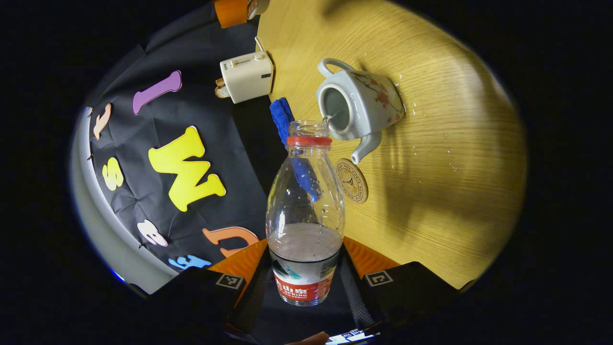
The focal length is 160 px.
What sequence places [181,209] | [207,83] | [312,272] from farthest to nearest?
1. [181,209]
2. [207,83]
3. [312,272]

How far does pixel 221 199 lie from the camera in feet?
1.784

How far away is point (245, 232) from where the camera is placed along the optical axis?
23.30 inches

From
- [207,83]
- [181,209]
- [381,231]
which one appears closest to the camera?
[381,231]

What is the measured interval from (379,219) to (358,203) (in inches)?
2.28

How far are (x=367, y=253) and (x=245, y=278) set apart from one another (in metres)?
0.088

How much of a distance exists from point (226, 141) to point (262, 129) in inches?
5.86

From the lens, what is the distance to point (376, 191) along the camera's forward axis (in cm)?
20.4

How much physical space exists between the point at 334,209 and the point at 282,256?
5.1 cm

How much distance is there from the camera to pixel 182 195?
489mm

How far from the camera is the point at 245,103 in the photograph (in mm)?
503

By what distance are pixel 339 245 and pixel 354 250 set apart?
0.016 metres

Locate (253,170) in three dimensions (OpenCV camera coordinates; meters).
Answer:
(-0.202, -0.017, 0.556)

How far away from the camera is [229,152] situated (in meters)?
0.521

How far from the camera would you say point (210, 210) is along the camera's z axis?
53.9 cm

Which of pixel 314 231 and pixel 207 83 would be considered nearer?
pixel 314 231

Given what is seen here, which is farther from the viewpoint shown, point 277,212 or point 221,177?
point 221,177

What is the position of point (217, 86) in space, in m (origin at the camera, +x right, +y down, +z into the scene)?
(-0.358, -0.406, 0.437)

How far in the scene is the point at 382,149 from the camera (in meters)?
0.163

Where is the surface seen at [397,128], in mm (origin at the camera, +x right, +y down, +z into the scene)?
(94, -53, 128)

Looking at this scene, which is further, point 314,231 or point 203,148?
point 203,148

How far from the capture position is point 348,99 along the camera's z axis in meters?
0.084

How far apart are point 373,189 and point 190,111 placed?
0.675 m
